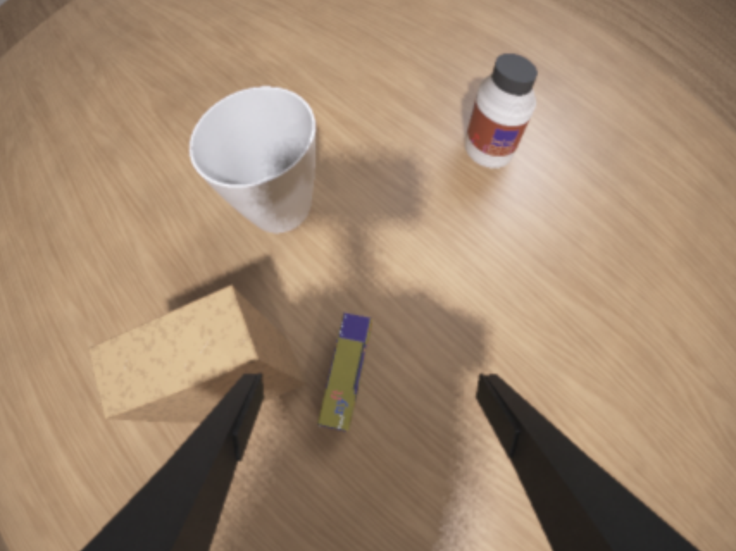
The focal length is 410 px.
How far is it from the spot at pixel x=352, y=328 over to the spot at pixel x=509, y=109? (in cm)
17.7 centimetres
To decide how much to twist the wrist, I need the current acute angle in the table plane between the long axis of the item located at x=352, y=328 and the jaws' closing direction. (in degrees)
79 degrees
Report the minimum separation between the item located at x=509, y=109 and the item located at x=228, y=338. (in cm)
19.9 centimetres
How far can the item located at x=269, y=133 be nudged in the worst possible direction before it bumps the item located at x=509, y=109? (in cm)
12.0 centimetres
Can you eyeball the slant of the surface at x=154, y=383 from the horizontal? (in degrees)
0 degrees
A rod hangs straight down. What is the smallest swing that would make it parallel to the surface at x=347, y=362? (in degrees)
90 degrees
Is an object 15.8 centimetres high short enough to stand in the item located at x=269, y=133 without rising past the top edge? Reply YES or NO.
NO
